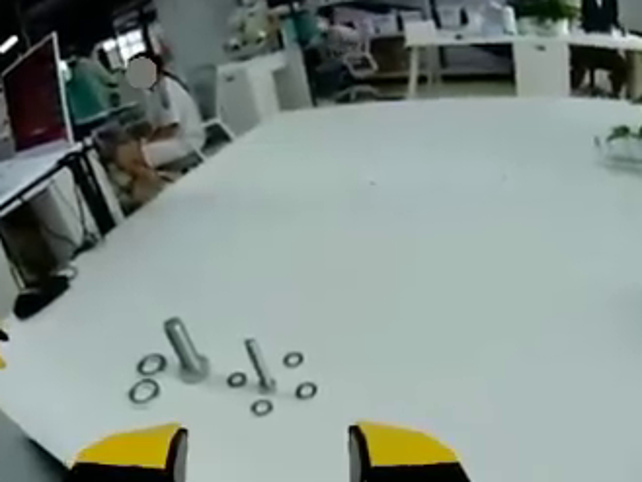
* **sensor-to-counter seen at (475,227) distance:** 52 cm
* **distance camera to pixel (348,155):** 85 cm
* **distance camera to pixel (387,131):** 95 cm
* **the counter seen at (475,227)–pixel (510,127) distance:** 44 cm
